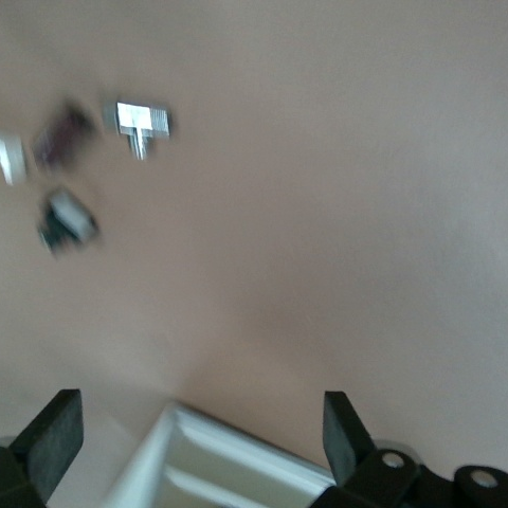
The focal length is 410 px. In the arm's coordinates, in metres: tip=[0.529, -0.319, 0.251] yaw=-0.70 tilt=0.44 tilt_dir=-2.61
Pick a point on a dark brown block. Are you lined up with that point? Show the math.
Dark brown block: at (60, 138)
Where the gripper would land: (258, 193)
Offset right in the image ≈ -0.174 m
Offset up in the image ≈ 0.056 m
Image right, in the arm's axes = (cos(yaw), sin(yaw)) = (cos(-0.70), sin(-0.70)) = (0.765, -0.644)
Image up, in the arm's axes = (-sin(yaw), cos(yaw)) = (0.644, 0.765)
Move = offset right × image right + offset up × image up = -0.174 × (0.765, -0.644) + 0.056 × (0.644, 0.765) = (-0.097, 0.155) m
Target = tip + move = (0.529, -0.319) + (-0.097, 0.155) = (0.432, -0.164) m
Distance to move = √((-0.097)² + 0.155²) = 0.183 m
Lined up (within 0.02 m)? 0.183 ≥ 0.02, so no
